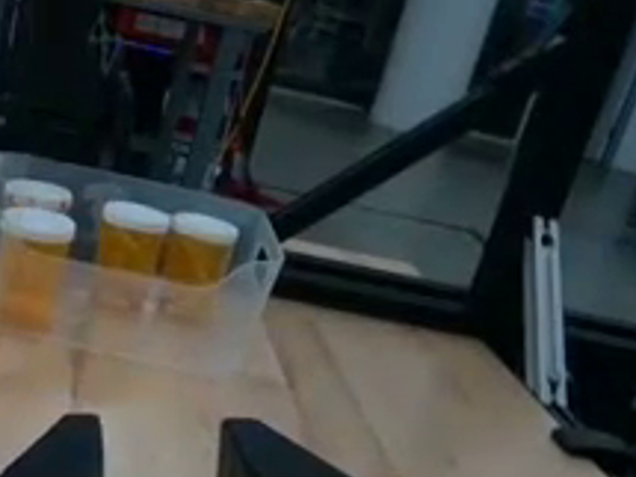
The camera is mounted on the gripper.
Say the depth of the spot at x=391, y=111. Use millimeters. roughly 5304 millimeters
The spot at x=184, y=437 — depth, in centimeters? roughly 51.8 centimeters
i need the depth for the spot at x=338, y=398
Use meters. roughly 0.623 meters
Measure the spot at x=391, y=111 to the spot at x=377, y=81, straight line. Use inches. roughly 6.8 inches
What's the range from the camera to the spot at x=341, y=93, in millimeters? roughly 5252 millimeters
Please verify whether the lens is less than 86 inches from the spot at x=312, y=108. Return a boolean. false
